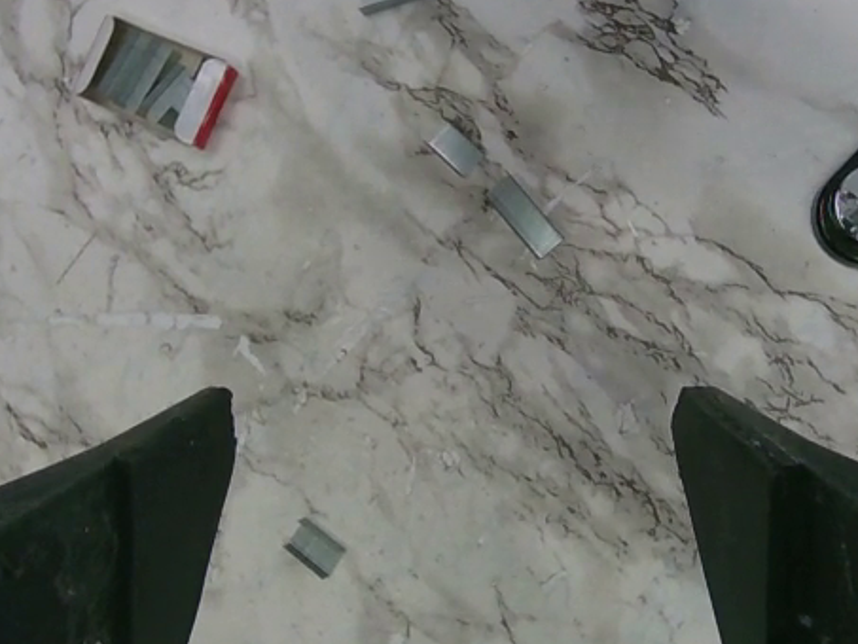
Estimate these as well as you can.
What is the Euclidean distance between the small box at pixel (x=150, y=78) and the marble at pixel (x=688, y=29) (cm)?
Around 23.1 centimetres.
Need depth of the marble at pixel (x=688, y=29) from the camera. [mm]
About 277 millimetres from the camera.
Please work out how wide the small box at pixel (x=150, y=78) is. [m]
0.040 metres or so.
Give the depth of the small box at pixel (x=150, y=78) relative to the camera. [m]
I'd estimate 0.329 metres.
